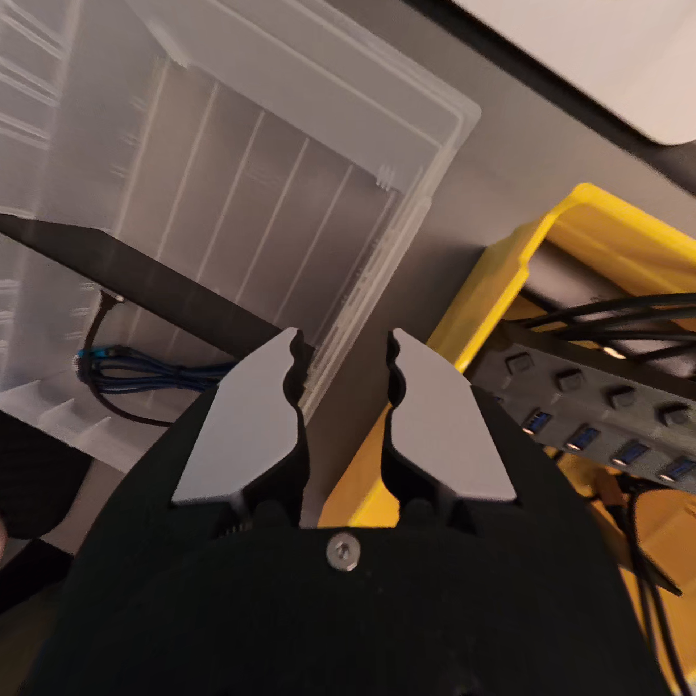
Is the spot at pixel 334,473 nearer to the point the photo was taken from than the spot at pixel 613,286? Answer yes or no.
No.
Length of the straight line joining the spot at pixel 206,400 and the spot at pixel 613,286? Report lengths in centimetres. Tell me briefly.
Just about 19.4 cm.
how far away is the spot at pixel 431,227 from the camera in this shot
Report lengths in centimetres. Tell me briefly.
20.9 cm.
